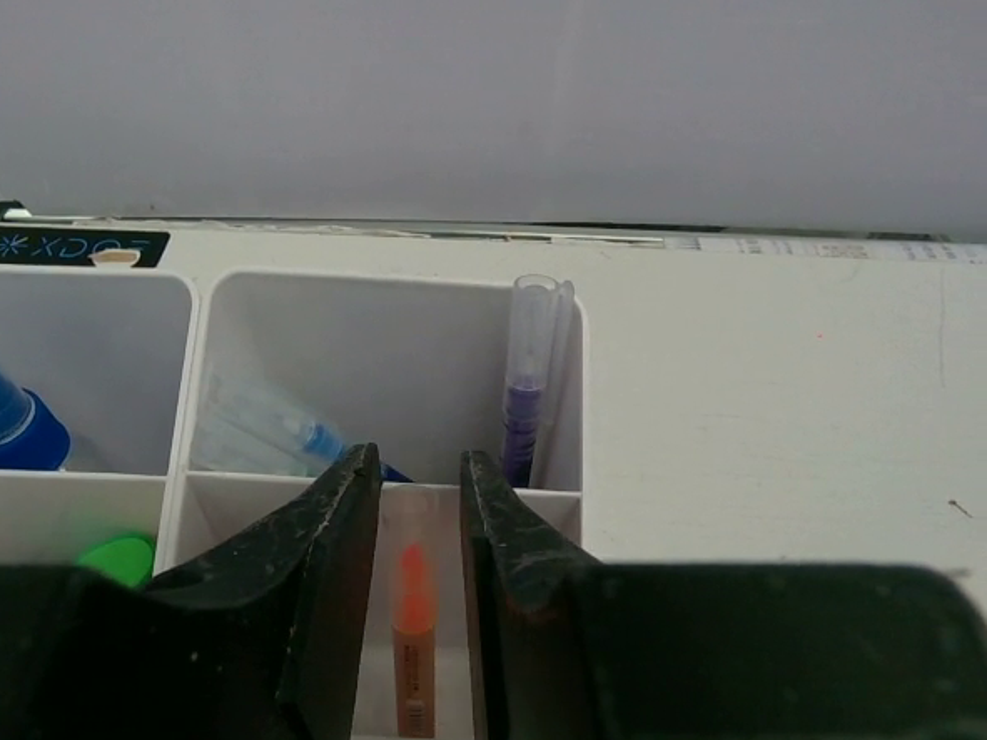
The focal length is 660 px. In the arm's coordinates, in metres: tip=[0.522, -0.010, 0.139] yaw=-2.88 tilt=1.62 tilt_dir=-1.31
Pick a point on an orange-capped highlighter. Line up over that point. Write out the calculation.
Orange-capped highlighter: pixel (409, 510)
Going straight down, the gripper lands at: (415, 491)
Offset right in the picture ≈ -0.001 m
Offset up in the picture ≈ -0.002 m
Picture right, in the arm's axes = (cos(yaw), sin(yaw)) = (cos(-2.88), sin(-2.88)) = (-0.966, -0.259)
Picture up, in the arm's axes = (-sin(yaw), cos(yaw)) = (0.259, -0.966)
Move = offset right × picture right + offset up × picture up = -0.001 × (-0.966, -0.259) + (-0.002) × (0.259, -0.966) = (0.000, 0.002) m
Goal = tip + move = (0.522, -0.010) + (0.000, 0.002) = (0.522, -0.008) m
Length of the move = √(0.000² + 0.002²) = 0.002 m
Already lined up (within 0.02 m)? 0.002 < 0.02, so yes
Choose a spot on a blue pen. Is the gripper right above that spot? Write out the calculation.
Blue pen: pixel (540, 321)
Going straight down, the gripper lands at: (415, 491)
Offset right in the picture ≈ 0.031 m
Offset up in the picture ≈ 0.038 m
Picture right, in the arm's axes = (cos(yaw), sin(yaw)) = (cos(-2.88), sin(-2.88)) = (-0.966, -0.259)
Picture up, in the arm's axes = (-sin(yaw), cos(yaw)) = (0.259, -0.966)
Move = offset right × picture right + offset up × picture up = 0.031 × (-0.966, -0.259) + 0.038 × (0.259, -0.966) = (-0.020, -0.045) m
Goal = tip + move = (0.522, -0.010) + (-0.020, -0.045) = (0.502, -0.055) m
Length of the move = √((-0.020)² + (-0.045)²) = 0.049 m
Lined up (within 0.02 m)? 0.049 ≥ 0.02, so no
